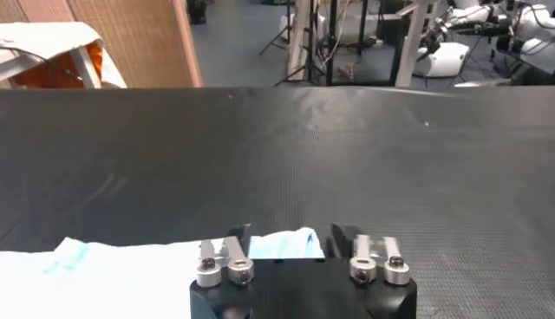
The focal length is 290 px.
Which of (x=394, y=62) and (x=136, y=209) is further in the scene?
(x=394, y=62)

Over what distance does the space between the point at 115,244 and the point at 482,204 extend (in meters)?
0.324

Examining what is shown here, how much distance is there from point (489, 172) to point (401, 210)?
0.117 metres

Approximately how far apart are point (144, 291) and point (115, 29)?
5.833ft

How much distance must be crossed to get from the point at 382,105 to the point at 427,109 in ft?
0.197

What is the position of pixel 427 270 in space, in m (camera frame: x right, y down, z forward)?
(0.109, 0.078, 0.208)

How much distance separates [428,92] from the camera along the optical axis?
43.3 cm

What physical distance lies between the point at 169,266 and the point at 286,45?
347.9 cm

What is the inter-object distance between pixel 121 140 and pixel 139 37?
1.566m

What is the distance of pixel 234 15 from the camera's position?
4729 mm

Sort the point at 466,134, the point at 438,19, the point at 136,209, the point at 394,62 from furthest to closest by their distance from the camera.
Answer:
1. the point at 394,62
2. the point at 438,19
3. the point at 466,134
4. the point at 136,209

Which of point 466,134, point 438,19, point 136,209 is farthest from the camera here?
point 438,19

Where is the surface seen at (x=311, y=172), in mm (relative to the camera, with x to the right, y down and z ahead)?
(34, 8, 299)

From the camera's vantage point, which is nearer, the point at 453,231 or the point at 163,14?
the point at 453,231

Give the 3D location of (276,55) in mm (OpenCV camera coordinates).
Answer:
(-36, -1194, 3128)

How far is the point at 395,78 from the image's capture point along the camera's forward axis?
2.121m

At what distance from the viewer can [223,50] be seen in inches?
131.65

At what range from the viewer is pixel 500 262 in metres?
0.212

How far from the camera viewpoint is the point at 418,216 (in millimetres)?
249

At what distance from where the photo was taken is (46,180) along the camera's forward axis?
0.307 meters

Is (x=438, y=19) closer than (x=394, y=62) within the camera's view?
Yes

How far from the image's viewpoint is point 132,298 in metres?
0.197

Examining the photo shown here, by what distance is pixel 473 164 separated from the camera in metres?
0.300
